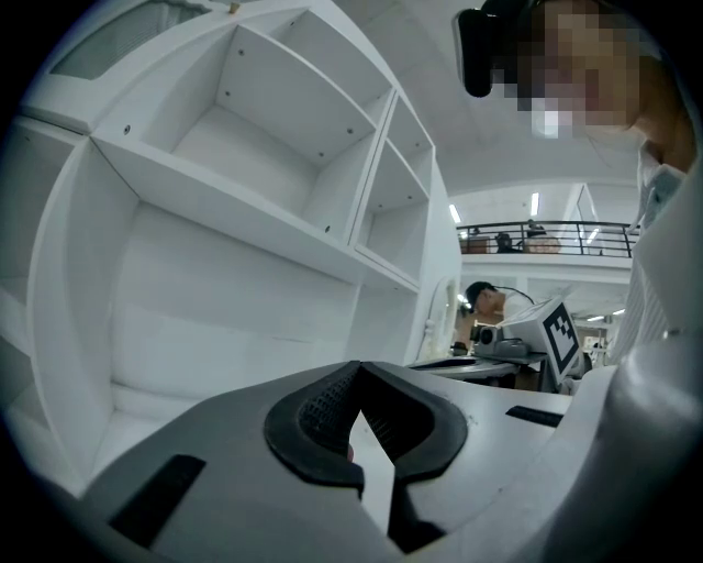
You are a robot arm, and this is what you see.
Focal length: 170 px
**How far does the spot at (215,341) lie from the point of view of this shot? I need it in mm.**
319 mm

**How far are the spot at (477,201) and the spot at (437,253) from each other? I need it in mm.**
4295 mm

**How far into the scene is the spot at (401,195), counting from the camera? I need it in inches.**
20.8 in

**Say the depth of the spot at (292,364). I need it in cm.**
46.2 cm

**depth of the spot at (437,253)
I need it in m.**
1.281 m

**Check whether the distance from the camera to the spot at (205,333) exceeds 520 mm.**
no

